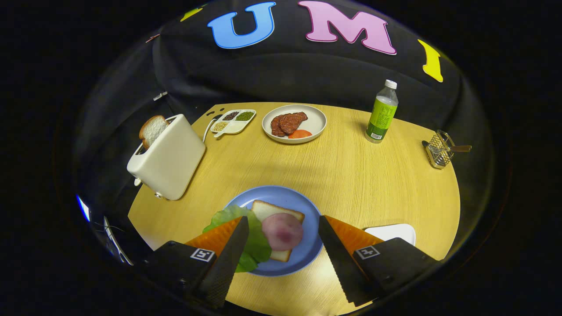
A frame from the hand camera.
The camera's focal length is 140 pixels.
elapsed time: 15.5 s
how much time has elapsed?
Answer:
15.5 seconds have elapsed.
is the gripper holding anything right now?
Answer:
no, the jaws are open and don't seem to be holding anything.
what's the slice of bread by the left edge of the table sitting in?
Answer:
in the white toaster
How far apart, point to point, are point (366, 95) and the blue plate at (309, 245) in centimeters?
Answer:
62.4
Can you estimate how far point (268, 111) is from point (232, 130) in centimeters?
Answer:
17.6
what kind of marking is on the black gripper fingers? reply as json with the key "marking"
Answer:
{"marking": "small square black and white tag"}
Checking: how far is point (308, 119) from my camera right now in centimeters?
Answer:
45.5
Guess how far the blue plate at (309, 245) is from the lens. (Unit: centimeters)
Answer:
21.0
